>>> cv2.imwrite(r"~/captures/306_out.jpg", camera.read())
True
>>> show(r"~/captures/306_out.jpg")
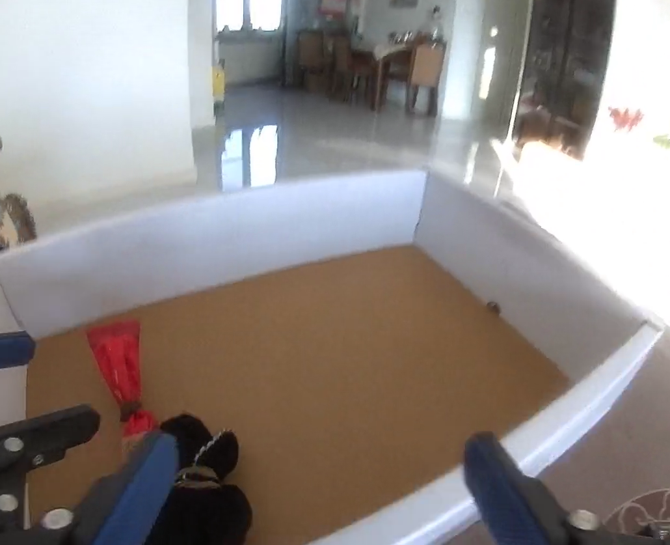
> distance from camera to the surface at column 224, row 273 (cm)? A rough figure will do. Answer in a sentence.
Along the camera's viewing axis, the surface at column 224, row 273 is 38 cm out.
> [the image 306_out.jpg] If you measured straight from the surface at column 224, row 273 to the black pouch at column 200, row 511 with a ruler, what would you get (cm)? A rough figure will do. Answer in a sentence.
The surface at column 224, row 273 and the black pouch at column 200, row 511 are 25 cm apart.
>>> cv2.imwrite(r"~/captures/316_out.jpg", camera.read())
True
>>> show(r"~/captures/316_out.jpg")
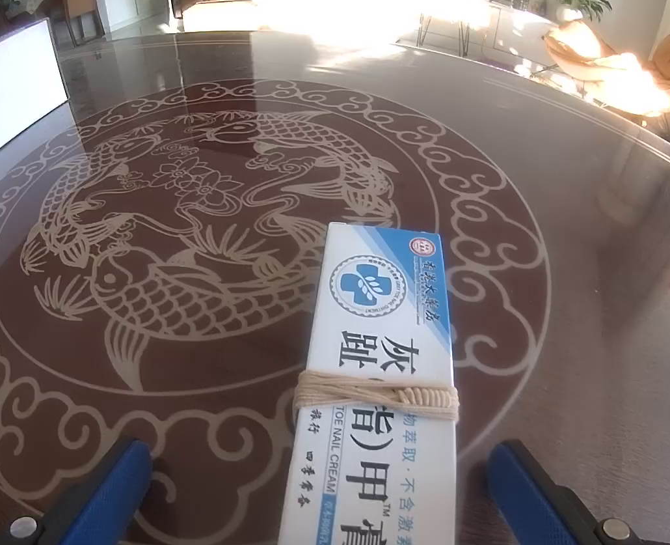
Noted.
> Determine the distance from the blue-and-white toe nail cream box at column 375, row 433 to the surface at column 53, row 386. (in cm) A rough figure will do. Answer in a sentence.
The distance of the blue-and-white toe nail cream box at column 375, row 433 from the surface at column 53, row 386 is about 12 cm.
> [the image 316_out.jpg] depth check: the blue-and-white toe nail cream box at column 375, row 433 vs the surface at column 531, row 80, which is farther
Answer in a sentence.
Of the blue-and-white toe nail cream box at column 375, row 433 and the surface at column 531, row 80, the more distant from the viewpoint is the surface at column 531, row 80.
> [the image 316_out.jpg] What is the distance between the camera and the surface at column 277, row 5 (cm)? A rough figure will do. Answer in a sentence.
The distance between the camera and the surface at column 277, row 5 comes out to 262 cm.
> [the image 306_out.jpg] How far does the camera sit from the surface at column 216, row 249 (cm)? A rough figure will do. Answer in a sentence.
Seen from the camera, the surface at column 216, row 249 lies at a depth of 36 cm.
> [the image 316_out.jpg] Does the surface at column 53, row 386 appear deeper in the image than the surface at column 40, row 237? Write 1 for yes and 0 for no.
0
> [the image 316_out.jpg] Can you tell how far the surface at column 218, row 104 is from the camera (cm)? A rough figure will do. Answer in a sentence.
Along the camera's viewing axis, the surface at column 218, row 104 is 28 cm out.
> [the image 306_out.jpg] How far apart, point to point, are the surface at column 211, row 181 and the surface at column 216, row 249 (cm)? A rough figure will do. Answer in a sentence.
Going straight from the surface at column 211, row 181 to the surface at column 216, row 249 covers 225 cm.
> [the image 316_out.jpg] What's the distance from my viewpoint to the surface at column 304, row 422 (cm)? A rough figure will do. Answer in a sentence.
The camera is separated from the surface at column 304, row 422 by 9 cm.
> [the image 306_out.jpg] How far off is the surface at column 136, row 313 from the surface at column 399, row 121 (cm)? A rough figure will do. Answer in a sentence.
The estimated distance from the surface at column 136, row 313 to the surface at column 399, row 121 is 413 cm.
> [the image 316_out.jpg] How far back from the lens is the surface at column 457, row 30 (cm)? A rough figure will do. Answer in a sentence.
The range from the camera to the surface at column 457, row 30 is 224 cm.
